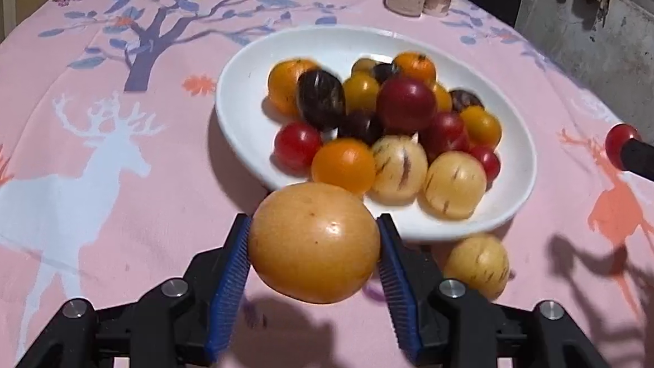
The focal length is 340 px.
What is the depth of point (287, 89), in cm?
24.5
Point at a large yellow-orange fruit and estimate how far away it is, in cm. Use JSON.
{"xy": [315, 243], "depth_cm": 9.8}
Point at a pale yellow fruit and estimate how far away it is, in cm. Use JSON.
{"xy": [477, 265], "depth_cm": 15.1}
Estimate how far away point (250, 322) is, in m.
0.150
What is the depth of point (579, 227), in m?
0.217
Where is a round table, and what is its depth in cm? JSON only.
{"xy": [38, 117], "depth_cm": 22.2}
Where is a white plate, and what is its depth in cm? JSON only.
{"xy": [239, 84], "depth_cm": 26.5}
